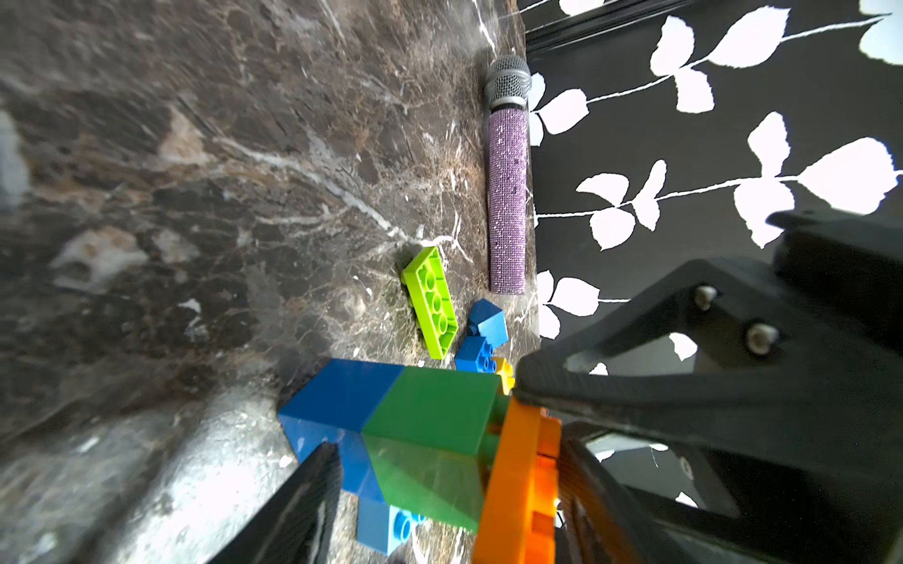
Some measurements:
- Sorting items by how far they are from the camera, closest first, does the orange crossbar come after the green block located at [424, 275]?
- No
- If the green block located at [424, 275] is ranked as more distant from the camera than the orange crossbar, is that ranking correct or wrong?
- Correct
